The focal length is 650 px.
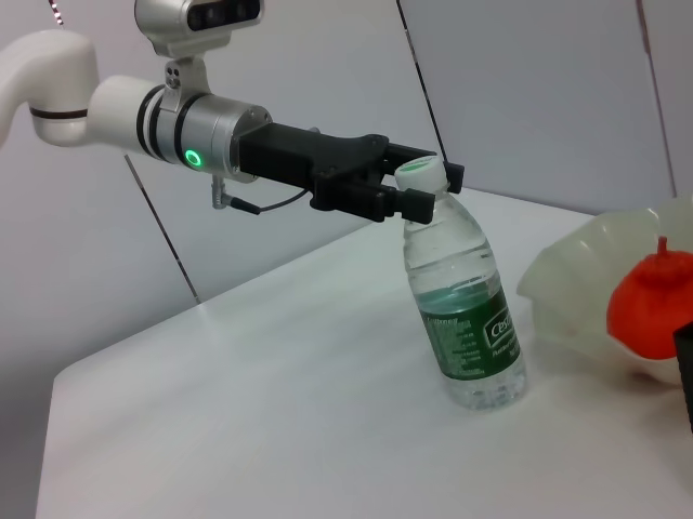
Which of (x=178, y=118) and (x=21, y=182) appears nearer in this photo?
(x=178, y=118)

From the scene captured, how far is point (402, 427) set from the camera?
47.6 cm

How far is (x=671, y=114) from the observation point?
552mm

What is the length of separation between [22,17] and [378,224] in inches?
19.51

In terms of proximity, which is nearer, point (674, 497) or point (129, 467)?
point (674, 497)

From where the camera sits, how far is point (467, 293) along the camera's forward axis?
1.395ft

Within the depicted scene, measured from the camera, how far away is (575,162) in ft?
2.27

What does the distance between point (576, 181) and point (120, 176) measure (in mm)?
536

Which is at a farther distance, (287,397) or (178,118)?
(287,397)

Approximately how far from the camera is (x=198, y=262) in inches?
34.42

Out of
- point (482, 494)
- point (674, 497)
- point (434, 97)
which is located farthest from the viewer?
point (434, 97)

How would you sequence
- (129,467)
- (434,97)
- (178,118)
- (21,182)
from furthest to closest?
(434,97), (21,182), (129,467), (178,118)

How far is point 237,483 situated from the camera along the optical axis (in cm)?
48.2

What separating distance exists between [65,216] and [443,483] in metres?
0.59

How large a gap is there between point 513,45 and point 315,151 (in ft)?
1.22

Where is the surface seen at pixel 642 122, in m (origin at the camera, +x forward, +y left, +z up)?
(0.586, -0.256, 0.123)

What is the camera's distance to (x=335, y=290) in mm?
755

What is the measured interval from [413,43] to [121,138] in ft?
1.72

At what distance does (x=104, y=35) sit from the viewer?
2.516 feet

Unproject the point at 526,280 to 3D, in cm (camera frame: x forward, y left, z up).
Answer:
(49.6, -13.1, -1.5)

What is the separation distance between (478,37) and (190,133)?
43.2 cm

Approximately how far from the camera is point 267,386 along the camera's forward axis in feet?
1.97

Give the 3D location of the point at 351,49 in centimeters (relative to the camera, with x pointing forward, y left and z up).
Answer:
(86.6, 0.3, 27.9)
